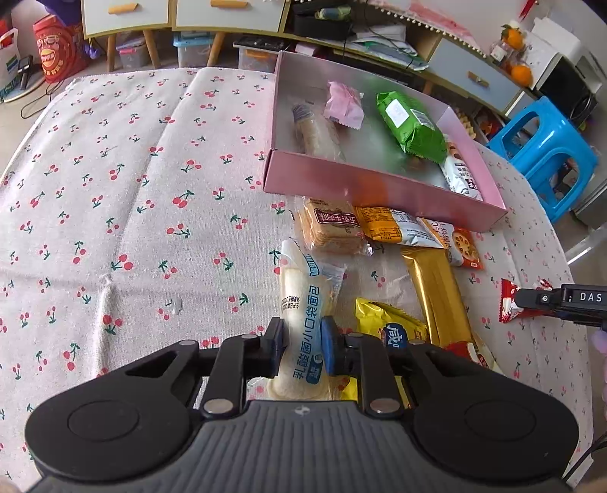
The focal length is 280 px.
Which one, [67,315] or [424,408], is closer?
[424,408]

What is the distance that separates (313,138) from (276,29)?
2.695 feet

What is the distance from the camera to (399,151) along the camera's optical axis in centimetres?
29.6

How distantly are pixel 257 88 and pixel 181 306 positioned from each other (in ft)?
0.870

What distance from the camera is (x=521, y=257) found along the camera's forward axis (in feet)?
0.924

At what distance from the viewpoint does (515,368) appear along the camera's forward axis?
20.3 cm

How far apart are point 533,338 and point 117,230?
1.362 feet

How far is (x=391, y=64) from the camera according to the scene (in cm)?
82.3

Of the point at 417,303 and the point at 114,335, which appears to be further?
the point at 417,303

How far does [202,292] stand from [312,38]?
95.5cm

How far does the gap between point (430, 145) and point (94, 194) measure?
33.0 centimetres

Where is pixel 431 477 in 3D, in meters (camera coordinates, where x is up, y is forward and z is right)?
(-0.042, 0.037, 0.025)

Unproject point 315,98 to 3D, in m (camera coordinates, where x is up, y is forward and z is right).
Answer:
(0.194, 0.304, 0.018)

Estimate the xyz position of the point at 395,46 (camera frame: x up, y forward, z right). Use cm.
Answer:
(73.9, 74.4, 33.2)

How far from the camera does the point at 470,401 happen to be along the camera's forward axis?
55 millimetres

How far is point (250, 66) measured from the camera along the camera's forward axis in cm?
87.1

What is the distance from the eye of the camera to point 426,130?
259 millimetres

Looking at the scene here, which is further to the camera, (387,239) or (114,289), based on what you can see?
(387,239)

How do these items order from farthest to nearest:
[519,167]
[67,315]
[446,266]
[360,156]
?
[519,167] > [360,156] > [446,266] > [67,315]

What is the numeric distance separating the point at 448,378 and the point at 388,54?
41.37 inches

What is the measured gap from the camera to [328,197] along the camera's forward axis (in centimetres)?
22.4

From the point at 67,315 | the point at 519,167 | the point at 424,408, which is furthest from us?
the point at 519,167

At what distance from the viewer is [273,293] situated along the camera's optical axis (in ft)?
0.603
